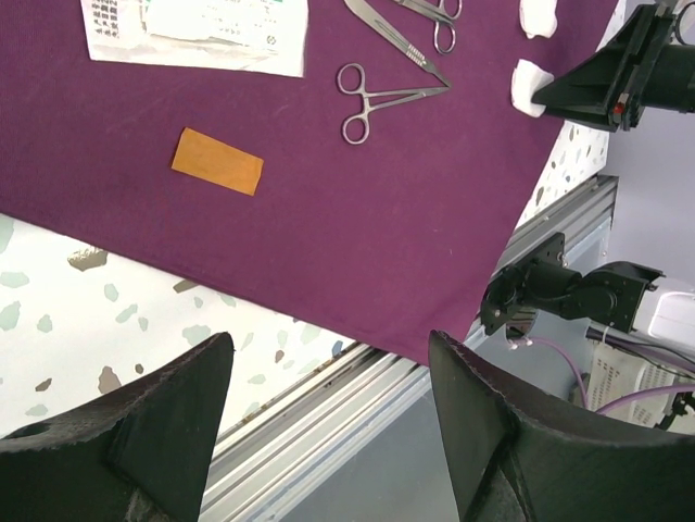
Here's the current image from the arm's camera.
The distance from the camera to the clamp near [367, 100] comes out to 0.322 metres.
The distance from the camera to the packet near [196, 27] comes out to 0.230 metres.
The distance from the camera to the orange strip near [217, 161] comes out to 0.260 metres.
